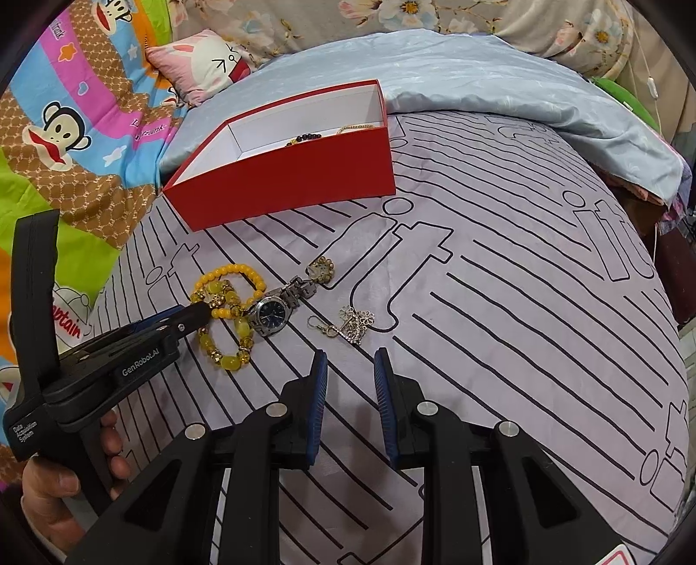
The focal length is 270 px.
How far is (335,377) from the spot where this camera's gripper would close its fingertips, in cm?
2.9

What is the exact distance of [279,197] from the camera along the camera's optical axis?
23.0 cm

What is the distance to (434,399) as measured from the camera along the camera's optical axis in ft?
0.44

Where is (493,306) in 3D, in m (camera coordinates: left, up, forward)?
(-0.090, -0.009, 0.152)

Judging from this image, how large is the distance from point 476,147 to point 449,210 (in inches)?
4.79

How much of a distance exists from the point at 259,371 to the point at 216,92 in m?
1.00

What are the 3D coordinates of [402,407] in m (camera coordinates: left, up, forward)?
(-0.017, -0.037, 0.080)

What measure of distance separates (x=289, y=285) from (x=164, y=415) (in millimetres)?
147

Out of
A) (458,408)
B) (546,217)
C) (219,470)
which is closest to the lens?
(219,470)

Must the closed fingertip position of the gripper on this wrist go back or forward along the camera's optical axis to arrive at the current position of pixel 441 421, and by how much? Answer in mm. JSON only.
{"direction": "back", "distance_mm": 60}

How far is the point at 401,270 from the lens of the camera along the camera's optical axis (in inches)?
7.13

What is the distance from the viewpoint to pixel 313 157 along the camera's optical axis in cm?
19.3

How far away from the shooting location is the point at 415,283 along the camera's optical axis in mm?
173

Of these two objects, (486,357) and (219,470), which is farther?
(486,357)

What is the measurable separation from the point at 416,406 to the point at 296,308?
0.406 ft

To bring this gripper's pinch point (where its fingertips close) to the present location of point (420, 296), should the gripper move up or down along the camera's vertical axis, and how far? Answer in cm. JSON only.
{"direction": "up", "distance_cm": 3.4}

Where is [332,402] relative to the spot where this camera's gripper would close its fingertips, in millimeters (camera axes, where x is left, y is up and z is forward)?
(11, -27, 17)

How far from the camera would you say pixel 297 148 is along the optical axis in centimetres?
18.5

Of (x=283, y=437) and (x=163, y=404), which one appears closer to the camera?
(x=283, y=437)

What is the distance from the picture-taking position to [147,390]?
173 millimetres

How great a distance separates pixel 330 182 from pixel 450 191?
0.343 feet

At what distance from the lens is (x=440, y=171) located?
0.751ft

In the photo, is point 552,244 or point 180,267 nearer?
point 552,244

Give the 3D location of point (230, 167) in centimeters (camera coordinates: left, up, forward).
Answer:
(10.2, 10.7, 19.7)

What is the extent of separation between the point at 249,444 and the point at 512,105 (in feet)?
1.51

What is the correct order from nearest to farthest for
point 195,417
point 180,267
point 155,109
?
point 195,417 → point 180,267 → point 155,109

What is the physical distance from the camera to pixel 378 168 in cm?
20.2
